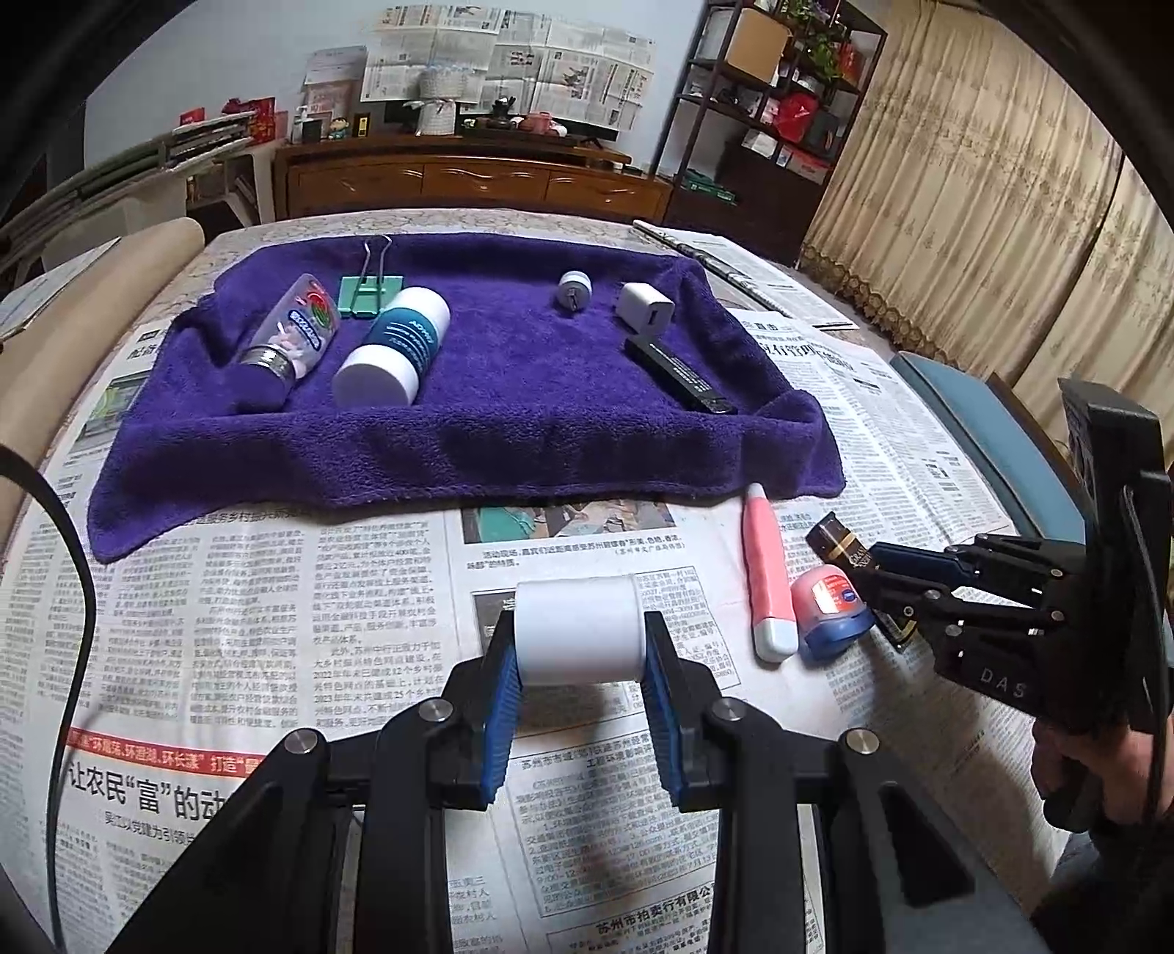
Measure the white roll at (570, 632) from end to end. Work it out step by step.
True size ≈ 3.1 cm
Opposite edges: (513, 636), (644, 627)
Apparent size = √((644 - 513)² + (636 - 627)²) = 131 px
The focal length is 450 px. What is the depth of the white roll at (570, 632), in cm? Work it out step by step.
Depth = focal length · true size / apparent size = 450 · 3.1 / 131 = 10.6 cm
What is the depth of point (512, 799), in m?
0.108
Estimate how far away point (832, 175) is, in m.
1.787
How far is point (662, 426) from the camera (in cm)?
17.0
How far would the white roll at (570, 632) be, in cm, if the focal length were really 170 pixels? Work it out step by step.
Depth = focal length · true size / apparent size = 170 · 3.1 / 131 = 4.0 cm
